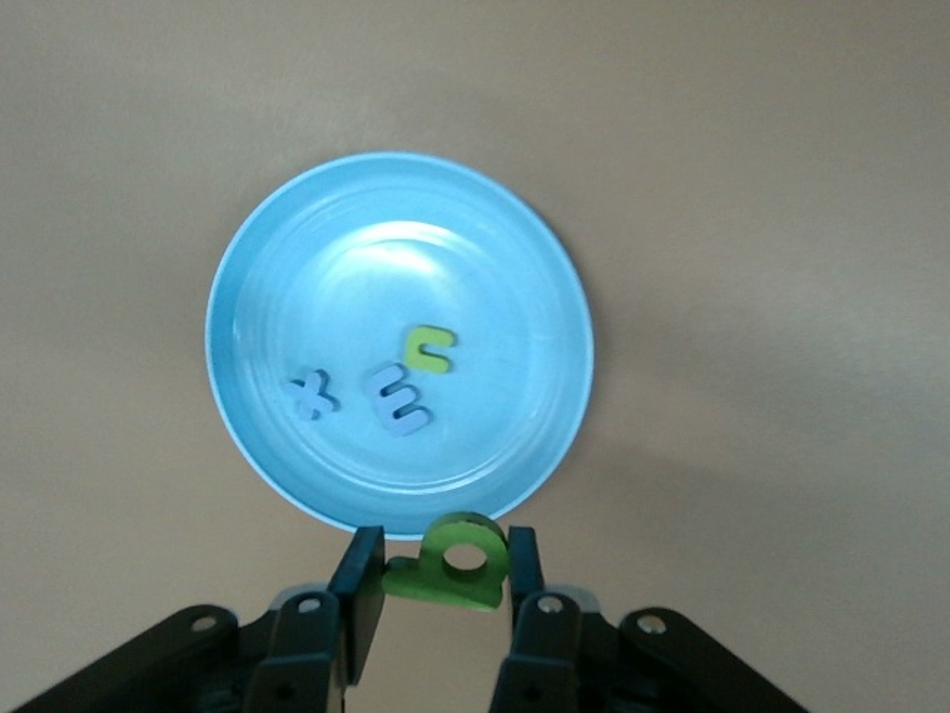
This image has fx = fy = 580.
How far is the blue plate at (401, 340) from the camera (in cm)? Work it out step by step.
Physical size: about 19.8 cm
Opposite edges: (215, 393), (583, 293)
Apparent size = sqrt((583 - 215)^2 + (393 - 293)^2) = 381 px
Distance from the camera = focal length * physical size / apparent size = 580 * 19.8 / 381 = 30.1 cm
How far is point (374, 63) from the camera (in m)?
0.290
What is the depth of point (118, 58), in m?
0.301
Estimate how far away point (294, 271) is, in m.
0.305
